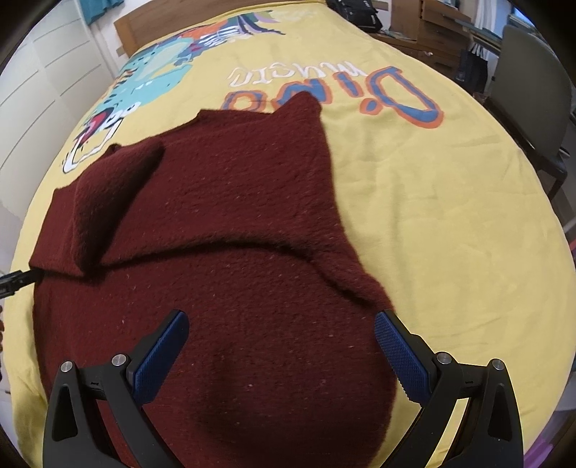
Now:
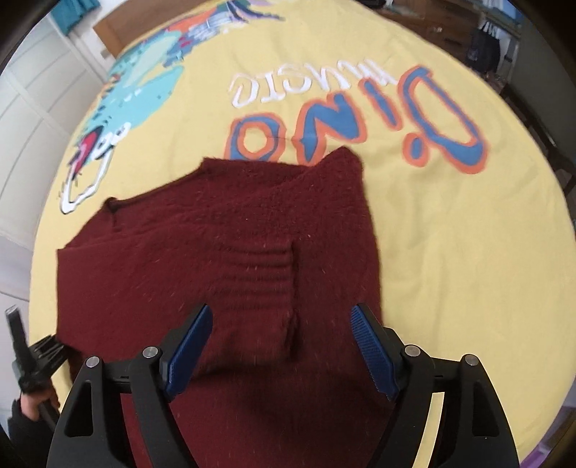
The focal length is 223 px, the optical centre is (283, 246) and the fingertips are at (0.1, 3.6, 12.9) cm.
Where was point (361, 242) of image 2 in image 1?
[315, 149]
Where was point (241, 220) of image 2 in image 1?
[220, 140]
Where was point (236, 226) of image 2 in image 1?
[216, 144]
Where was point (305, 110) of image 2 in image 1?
[286, 86]
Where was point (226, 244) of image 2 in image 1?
[206, 156]
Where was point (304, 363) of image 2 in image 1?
[266, 237]
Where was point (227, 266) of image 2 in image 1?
[204, 169]
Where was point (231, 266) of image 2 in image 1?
[207, 168]
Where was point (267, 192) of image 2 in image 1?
[245, 124]
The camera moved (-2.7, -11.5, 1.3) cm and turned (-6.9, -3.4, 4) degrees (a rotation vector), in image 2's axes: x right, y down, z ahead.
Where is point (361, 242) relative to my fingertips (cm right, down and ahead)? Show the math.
Match in image 1: (315, 149)
Lens distortion: too large to triangulate
Depth ≈ 15.5 cm
Right of the camera ≈ 5.6 cm
Down from the camera ≈ -0.3 cm
Offset = (right, down, depth) - fingertips = (5.6, -0.3, 15.5) - (0.1, 3.6, 12.9) = (5.5, -3.9, 2.6) cm
Is that point where the fingertips would close? no
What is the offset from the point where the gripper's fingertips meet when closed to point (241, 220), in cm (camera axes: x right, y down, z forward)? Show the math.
Match in image 1: (220, 140)
Lens distortion: too large to triangulate
Depth ≈ 19.7 cm
Right of the camera = (x - centre x) · depth / focal length = (241 - 283) · 19.7 / 223 = -3.7 cm
Down from the camera = (y - centre y) · depth / focal length = (220 - 246) · 19.7 / 223 = -2.3 cm
Offset = (right, down, depth) - fingertips = (-3.7, -2.3, 19.7) - (0.1, 3.6, 12.9) = (-3.8, -5.9, 6.8) cm
Is that point where the fingertips would close? no
